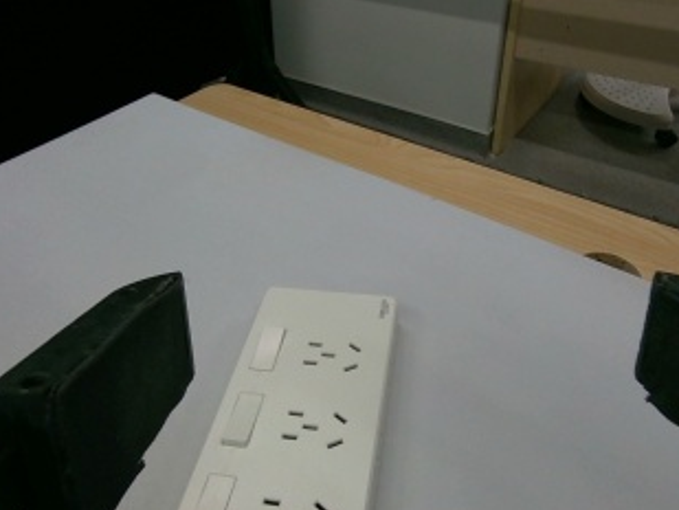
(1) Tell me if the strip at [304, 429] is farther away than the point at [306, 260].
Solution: No
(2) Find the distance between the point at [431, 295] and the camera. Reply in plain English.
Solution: The distance from the camera to the point at [431, 295] is 12.9 inches.
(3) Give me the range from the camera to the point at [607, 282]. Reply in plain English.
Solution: The estimated depth of the point at [607, 282] from the camera is 12.7 inches.
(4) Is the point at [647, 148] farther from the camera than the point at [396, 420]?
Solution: Yes
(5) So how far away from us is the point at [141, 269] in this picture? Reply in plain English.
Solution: In camera coordinates, the point at [141, 269] has a depth of 14.8 inches.
